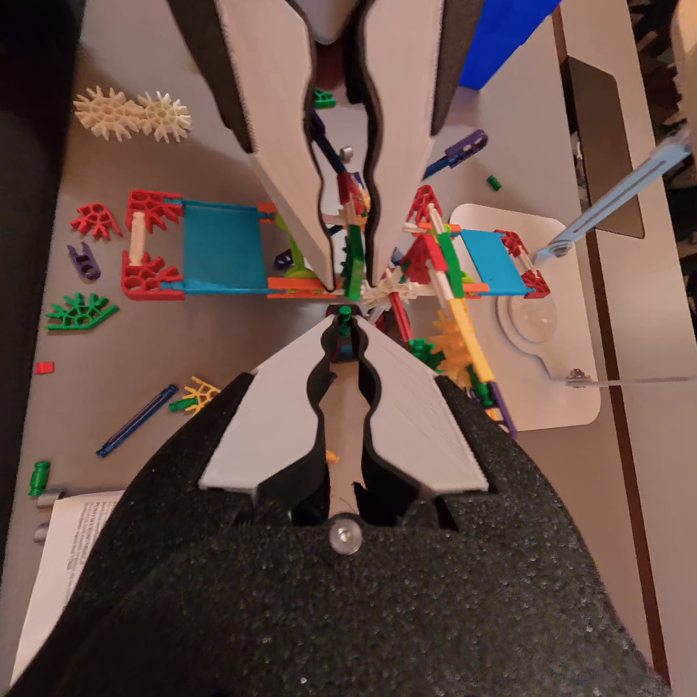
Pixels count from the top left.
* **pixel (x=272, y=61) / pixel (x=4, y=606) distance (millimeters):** 285
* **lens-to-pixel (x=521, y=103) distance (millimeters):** 353
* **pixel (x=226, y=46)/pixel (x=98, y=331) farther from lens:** pixel (x=98, y=331)
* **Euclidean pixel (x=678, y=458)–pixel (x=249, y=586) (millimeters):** 500
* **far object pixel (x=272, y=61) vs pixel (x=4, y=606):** pixel (x=4, y=606)
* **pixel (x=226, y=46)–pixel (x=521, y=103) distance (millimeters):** 416
